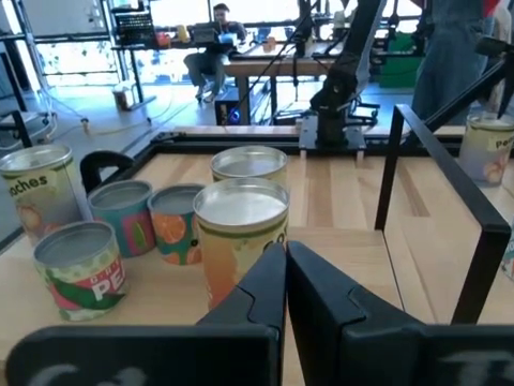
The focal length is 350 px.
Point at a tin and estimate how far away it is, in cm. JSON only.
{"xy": [241, 204], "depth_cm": 23.9}
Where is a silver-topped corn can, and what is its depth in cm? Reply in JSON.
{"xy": [245, 161], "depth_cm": 30.6}
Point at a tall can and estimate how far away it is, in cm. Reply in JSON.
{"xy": [39, 171], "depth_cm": 32.2}
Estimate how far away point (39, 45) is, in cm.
406.1
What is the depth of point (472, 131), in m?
0.516
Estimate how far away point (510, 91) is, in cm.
48.3
